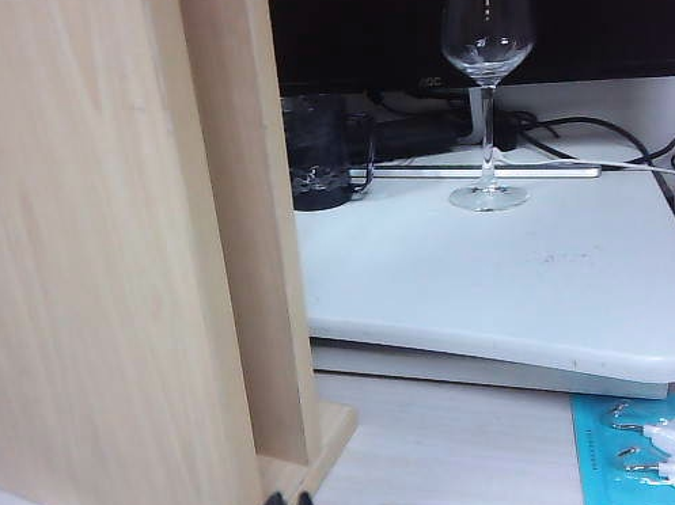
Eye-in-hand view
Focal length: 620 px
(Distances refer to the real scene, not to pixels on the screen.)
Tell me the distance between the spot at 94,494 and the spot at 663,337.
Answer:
Close to 32.3cm.
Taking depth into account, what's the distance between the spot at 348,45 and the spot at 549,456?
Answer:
Somewhere around 49.8cm.
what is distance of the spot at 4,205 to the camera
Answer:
It's about 26.6cm away.
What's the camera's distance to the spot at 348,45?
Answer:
It's roughly 69.1cm from the lens.
